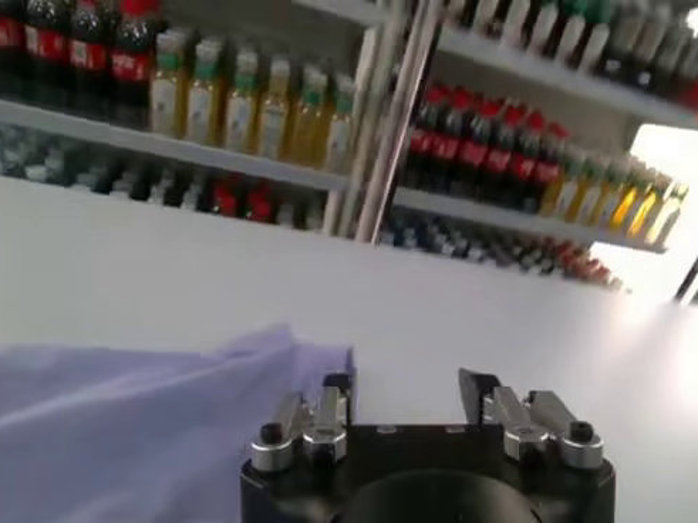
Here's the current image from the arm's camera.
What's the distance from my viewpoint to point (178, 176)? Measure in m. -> 1.232 metres
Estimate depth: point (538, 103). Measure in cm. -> 143.6 centimetres
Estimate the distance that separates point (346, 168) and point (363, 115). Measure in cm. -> 12.1 centimetres
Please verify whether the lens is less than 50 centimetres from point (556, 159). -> No
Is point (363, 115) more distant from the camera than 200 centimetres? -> No
